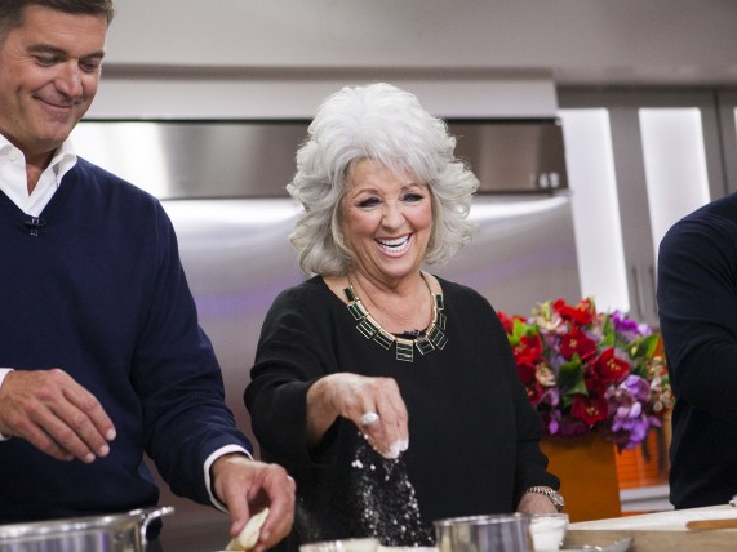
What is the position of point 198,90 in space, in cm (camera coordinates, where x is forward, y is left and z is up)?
(401, 53, 58)

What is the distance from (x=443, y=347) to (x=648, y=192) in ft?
9.64

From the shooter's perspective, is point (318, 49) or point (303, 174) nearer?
point (303, 174)

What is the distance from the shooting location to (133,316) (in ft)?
6.09

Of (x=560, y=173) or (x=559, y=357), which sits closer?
(x=559, y=357)

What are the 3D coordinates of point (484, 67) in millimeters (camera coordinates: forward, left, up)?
(4301, -394, 707)

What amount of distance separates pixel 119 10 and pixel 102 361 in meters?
2.28

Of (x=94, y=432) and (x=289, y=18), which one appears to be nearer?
(x=94, y=432)

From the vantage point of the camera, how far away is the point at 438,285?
218 centimetres

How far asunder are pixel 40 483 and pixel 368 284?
2.05 feet

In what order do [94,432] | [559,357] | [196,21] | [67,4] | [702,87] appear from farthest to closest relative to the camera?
1. [702,87]
2. [196,21]
3. [559,357]
4. [67,4]
5. [94,432]

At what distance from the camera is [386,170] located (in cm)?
204

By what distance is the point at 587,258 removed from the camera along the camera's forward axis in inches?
185

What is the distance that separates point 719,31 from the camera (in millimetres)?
4599

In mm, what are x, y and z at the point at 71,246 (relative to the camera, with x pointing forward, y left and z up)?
(1815, 420, 41)

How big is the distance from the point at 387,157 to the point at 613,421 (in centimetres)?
70

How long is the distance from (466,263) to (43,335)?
2.65 metres

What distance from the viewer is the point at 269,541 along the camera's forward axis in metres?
1.46

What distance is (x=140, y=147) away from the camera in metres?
3.89

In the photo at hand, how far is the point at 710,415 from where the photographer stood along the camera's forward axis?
232 cm

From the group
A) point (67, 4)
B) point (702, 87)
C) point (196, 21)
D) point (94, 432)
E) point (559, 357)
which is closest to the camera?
point (94, 432)

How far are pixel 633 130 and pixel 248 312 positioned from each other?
1.73 metres

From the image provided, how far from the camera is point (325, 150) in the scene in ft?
6.75
